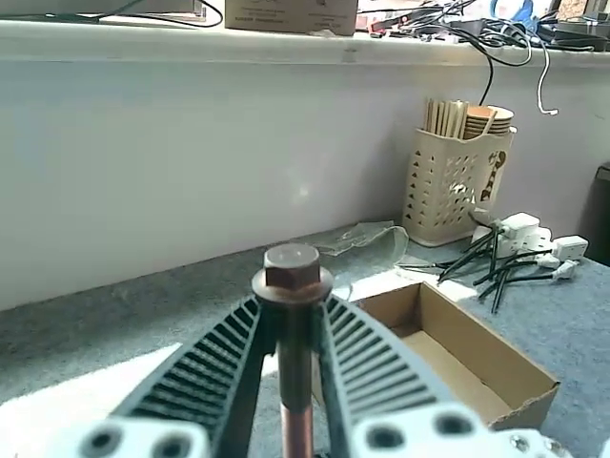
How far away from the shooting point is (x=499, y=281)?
1.863ft

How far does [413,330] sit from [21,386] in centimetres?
36.0

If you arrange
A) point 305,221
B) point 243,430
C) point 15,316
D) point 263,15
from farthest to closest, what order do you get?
point 305,221 > point 263,15 > point 15,316 > point 243,430

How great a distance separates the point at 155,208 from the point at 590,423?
0.467 m

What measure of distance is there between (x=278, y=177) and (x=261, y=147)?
0.164ft

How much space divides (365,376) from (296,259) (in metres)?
0.036

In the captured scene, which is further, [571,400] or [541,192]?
[541,192]

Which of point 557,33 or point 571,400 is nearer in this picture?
point 571,400

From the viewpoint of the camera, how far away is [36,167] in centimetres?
40.8

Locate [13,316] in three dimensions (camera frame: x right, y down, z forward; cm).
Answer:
(-29.7, 9.1, 44.0)

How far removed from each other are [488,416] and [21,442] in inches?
14.23

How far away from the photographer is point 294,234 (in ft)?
2.032

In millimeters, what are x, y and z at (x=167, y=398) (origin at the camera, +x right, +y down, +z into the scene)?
(-26, 32, 82)

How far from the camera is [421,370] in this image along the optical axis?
8.6cm

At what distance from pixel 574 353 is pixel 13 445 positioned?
0.507m

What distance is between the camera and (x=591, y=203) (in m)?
1.110

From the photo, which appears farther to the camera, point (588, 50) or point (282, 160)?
point (588, 50)

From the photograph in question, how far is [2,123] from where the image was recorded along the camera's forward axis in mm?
381

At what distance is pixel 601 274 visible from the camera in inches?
24.02

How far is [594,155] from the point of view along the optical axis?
1018 mm

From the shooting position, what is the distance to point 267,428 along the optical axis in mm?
336

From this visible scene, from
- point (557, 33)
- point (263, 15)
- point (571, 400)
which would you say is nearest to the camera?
point (571, 400)

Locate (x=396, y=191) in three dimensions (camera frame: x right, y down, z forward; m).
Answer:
(0.152, -0.060, 0.712)
